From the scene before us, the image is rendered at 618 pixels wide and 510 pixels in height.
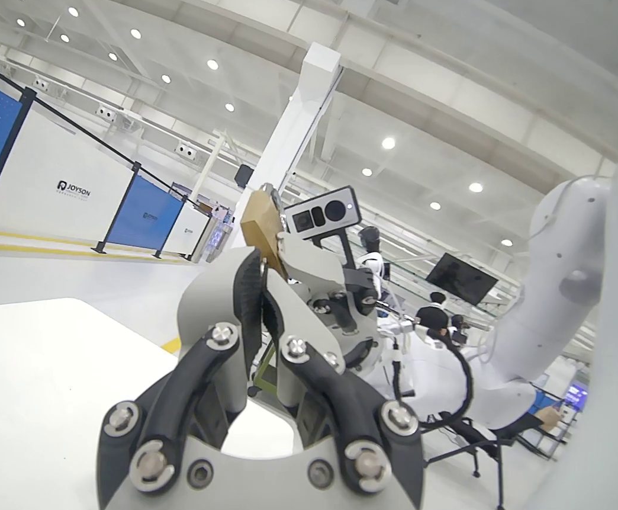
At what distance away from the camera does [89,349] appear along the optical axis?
0.45 m

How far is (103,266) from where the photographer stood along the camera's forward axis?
2618 mm

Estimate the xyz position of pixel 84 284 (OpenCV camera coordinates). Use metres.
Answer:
(-1.790, 0.228, 2.013)

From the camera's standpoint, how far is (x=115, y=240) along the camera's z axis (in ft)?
10.73

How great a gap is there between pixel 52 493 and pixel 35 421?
100 millimetres

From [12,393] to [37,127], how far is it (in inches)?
99.43

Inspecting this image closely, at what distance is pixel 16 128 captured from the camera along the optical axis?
1678 millimetres

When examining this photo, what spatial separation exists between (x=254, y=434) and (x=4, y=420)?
38.1 cm

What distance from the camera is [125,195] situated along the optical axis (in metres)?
3.09

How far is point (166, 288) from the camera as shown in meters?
3.17

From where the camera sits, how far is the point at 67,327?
1.531ft

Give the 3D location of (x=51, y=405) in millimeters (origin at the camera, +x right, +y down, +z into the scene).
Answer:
(-333, 195, 301)

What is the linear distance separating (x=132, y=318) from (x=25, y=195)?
133.6 cm

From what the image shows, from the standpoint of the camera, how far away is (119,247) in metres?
3.60

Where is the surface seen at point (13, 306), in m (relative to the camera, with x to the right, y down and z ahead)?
(-0.538, 0.091, 0.425)

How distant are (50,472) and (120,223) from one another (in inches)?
144.78

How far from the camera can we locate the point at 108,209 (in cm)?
293.5
